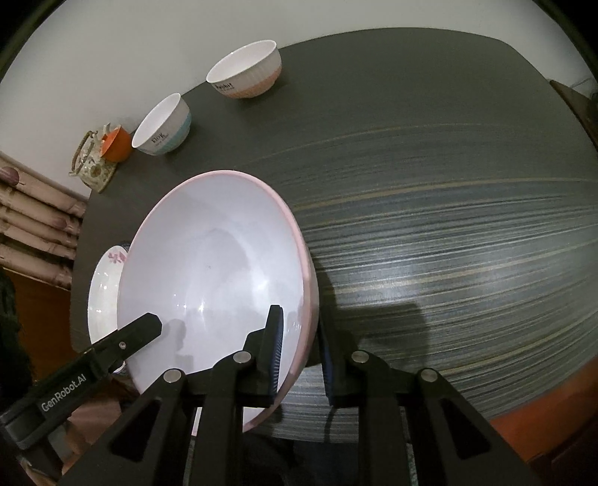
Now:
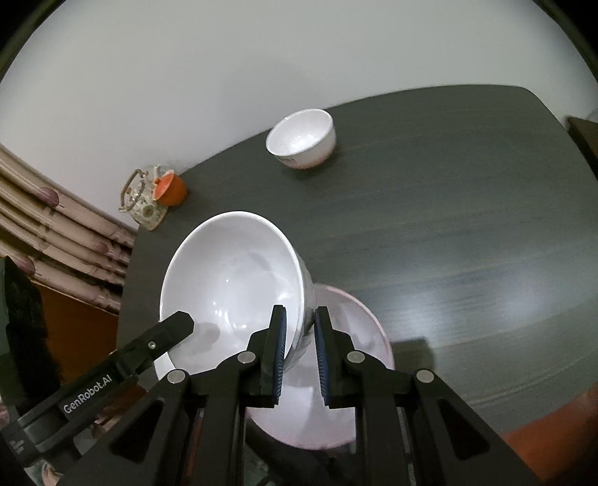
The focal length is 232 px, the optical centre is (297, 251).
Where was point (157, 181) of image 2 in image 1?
[104, 138]
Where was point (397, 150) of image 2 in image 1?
[349, 74]
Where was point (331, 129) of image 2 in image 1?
[275, 52]
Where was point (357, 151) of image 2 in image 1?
[304, 78]
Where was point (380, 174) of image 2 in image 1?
[328, 94]
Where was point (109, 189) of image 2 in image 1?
[64, 157]
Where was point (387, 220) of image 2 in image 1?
[333, 133]
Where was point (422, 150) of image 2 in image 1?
[377, 73]
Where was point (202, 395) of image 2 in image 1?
on the gripper
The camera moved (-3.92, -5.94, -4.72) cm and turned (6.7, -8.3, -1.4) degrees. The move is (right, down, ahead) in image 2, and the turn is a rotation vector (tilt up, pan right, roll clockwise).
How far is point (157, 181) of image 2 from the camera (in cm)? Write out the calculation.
Same point in image 1: (104, 138)
Lens distortion: too large to triangulate
Depth ≈ 48.9 cm
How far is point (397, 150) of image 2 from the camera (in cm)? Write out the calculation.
Same point in image 1: (349, 74)
Lens distortion: too large to triangulate
Depth ≈ 30.6 cm
